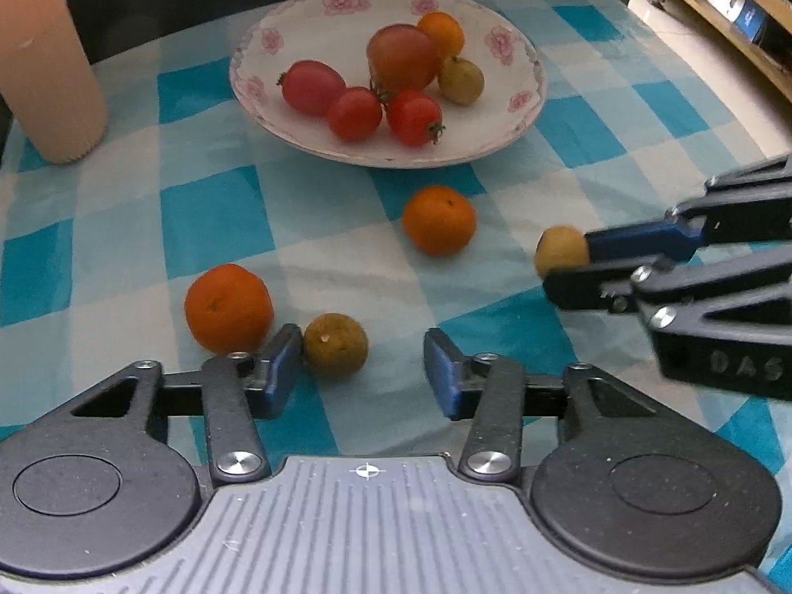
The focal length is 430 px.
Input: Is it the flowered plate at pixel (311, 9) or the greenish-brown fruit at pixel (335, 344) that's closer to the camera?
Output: greenish-brown fruit
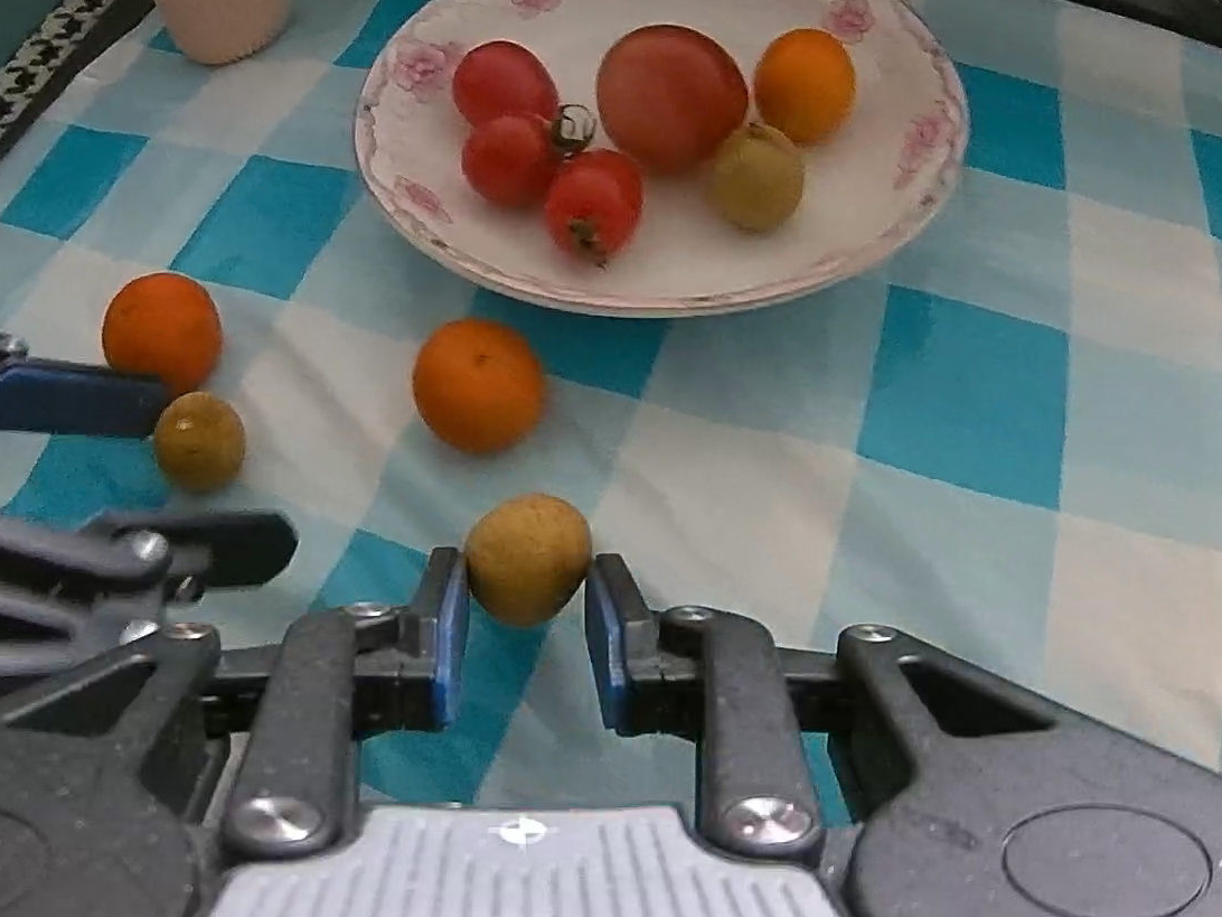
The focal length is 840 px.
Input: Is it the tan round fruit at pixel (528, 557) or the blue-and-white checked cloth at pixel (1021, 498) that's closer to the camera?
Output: tan round fruit
